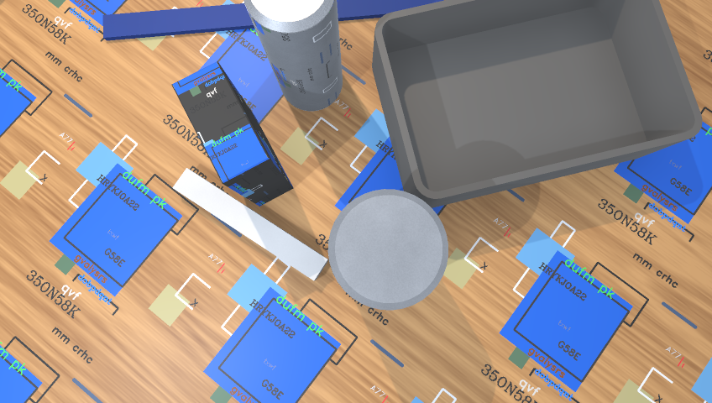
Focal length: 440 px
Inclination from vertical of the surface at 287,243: 90 degrees
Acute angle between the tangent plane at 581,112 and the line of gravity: 90 degrees
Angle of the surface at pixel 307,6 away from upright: 90 degrees
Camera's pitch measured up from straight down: 8 degrees
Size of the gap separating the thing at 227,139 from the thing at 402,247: 5.5 cm
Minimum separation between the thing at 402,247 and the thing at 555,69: 1.6 cm
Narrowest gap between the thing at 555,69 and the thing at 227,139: 8.8 cm
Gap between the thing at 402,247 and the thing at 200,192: 0.7 cm
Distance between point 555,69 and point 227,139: 28.1 cm
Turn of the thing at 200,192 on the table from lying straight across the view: 33 degrees
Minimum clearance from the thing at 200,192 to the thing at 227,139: 0.6 cm
